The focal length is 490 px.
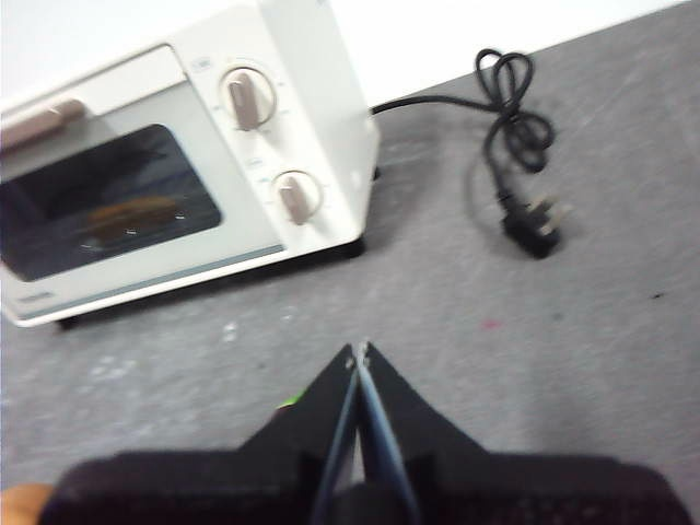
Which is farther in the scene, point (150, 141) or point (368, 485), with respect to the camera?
point (150, 141)

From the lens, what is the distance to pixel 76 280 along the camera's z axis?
0.441m

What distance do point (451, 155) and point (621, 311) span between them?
279mm

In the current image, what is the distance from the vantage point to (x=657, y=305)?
0.264m

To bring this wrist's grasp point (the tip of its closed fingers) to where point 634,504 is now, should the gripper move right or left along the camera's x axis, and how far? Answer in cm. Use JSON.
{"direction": "right", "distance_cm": 3.0}

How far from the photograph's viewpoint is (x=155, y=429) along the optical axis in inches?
13.06

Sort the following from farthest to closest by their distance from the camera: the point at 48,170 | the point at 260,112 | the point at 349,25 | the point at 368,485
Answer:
the point at 349,25 → the point at 48,170 → the point at 260,112 → the point at 368,485

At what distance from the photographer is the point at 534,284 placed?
1.020ft

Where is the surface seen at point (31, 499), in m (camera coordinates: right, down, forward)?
(-0.171, 0.124, 0.255)

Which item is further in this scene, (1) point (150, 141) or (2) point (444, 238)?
(2) point (444, 238)

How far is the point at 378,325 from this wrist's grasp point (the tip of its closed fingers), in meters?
0.201

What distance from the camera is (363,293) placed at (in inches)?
14.55

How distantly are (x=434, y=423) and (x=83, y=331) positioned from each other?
490 mm

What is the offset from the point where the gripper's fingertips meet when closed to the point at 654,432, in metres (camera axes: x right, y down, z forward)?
(0.126, 0.047, 0.077)

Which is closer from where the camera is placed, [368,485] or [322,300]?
[368,485]

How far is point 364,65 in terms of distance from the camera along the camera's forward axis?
2.357ft

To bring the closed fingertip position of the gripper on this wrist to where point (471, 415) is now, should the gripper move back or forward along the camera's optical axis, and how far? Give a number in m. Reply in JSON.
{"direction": "forward", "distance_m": 0.117}

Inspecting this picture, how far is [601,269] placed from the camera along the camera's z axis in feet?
0.987

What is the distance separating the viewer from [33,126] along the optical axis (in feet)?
1.073

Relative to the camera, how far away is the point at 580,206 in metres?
0.359

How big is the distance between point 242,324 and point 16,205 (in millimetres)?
204

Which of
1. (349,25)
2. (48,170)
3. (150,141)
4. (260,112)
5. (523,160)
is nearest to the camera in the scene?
(260,112)

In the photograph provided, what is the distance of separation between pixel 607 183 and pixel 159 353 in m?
0.375

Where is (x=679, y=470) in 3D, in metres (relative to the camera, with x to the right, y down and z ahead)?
(0.127, 0.083, 0.195)

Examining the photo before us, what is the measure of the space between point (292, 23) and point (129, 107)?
0.124 meters

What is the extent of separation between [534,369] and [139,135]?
29.8cm

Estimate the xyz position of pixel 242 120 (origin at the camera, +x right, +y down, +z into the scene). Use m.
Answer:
(-0.075, -0.090, 0.317)
